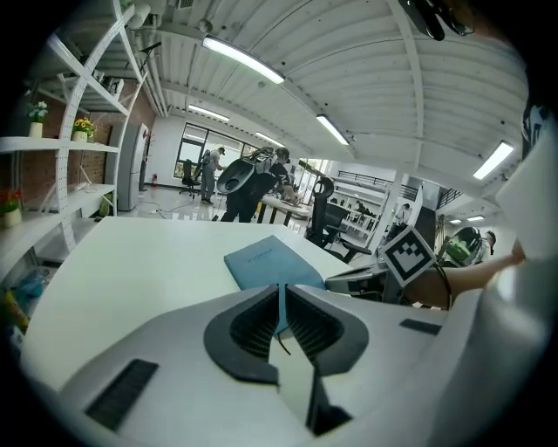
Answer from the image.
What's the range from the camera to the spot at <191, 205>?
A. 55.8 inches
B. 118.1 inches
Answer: B
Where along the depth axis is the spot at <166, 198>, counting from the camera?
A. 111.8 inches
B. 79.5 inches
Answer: A
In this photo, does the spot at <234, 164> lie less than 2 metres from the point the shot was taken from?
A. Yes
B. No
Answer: A
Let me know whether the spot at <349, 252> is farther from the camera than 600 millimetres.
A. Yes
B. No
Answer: A
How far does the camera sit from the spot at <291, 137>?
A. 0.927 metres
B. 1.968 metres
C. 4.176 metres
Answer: C
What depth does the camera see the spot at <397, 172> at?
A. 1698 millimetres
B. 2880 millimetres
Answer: B
